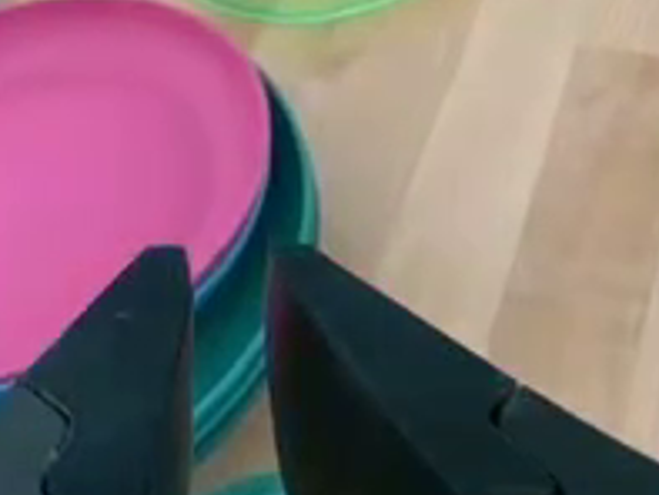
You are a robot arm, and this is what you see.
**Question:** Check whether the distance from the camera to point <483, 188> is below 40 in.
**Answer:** yes

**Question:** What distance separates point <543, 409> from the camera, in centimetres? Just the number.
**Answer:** 7.6

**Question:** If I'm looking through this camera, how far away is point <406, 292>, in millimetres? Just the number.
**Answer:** 428

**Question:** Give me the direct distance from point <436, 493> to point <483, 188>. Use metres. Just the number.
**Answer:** 0.394

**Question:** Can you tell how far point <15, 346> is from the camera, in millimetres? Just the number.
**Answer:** 362

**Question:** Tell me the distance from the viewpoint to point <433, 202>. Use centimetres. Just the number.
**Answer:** 45.4

